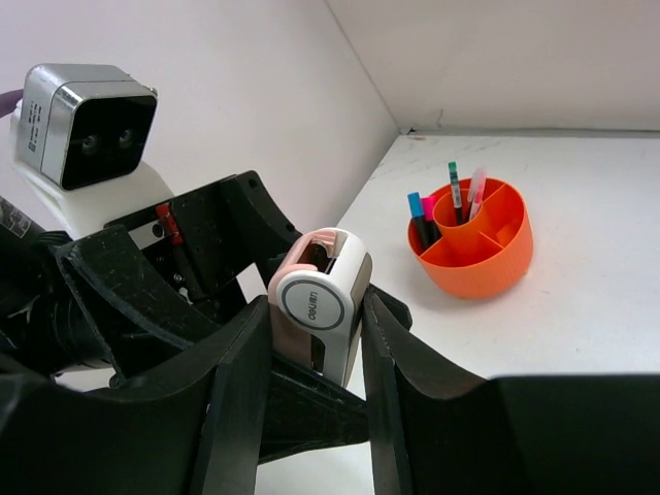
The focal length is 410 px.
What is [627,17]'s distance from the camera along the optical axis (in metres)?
0.482

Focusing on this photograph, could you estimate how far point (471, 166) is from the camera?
0.697 meters

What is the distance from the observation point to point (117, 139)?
0.548 ft

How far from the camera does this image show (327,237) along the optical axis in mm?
139

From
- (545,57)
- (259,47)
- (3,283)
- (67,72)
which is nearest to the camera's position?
(67,72)

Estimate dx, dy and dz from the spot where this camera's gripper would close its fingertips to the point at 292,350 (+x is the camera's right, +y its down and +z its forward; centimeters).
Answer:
(-0.9, 1.6, -0.3)

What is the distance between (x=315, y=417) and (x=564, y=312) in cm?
43.7

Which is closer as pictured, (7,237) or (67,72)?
(67,72)

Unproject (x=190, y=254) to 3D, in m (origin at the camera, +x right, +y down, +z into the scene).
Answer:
(-0.066, 0.002, 0.188)

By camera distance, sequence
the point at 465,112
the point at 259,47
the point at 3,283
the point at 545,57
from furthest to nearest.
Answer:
the point at 465,112, the point at 259,47, the point at 545,57, the point at 3,283

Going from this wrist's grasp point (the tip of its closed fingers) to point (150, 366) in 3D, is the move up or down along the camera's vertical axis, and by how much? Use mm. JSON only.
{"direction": "down", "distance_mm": 23}

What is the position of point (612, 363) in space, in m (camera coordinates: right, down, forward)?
(0.295, 0.119, 0.424)

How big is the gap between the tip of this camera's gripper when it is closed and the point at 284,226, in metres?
0.082

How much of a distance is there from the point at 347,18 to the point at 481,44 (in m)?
0.250

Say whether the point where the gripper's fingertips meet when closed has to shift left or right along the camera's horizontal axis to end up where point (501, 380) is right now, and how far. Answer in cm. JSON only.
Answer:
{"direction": "right", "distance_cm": 1.9}

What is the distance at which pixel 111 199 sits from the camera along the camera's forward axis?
0.174 metres

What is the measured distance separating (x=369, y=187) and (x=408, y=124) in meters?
0.185

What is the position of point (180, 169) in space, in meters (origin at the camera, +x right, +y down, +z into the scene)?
(-0.227, -0.121, 0.610)

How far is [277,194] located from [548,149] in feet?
1.479

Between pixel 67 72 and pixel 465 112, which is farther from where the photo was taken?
pixel 465 112

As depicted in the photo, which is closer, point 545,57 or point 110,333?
point 110,333

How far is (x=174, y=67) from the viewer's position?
576mm

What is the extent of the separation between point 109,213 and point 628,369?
1.598ft

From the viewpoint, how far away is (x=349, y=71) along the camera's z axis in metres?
0.785

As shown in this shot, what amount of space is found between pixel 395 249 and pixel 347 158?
246 millimetres

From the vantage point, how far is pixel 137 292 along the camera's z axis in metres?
0.137

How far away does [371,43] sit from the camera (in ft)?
2.441
